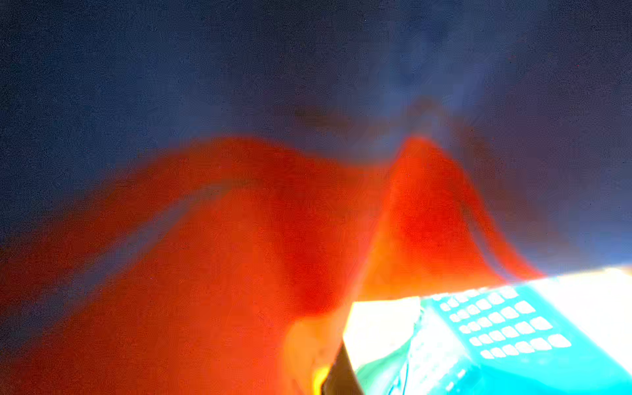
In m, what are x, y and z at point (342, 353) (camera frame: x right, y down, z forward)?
(0.008, 0.045, 0.067)

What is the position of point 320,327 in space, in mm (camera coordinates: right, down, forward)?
(1, 46, 83)

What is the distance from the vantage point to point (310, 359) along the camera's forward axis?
2.69 inches

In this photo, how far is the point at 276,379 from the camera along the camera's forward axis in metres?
0.08

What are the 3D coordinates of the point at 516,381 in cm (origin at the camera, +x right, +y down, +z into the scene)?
(15.9, 14.0, 17.7)

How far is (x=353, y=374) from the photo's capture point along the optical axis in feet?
0.20

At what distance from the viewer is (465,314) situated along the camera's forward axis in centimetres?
19.8

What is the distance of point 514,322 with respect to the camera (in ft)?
0.56

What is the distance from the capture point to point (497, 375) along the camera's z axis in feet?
0.60

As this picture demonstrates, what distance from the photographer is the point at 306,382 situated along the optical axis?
6.2 cm

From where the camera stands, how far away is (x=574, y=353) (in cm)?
14.8

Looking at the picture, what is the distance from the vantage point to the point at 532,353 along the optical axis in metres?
0.16
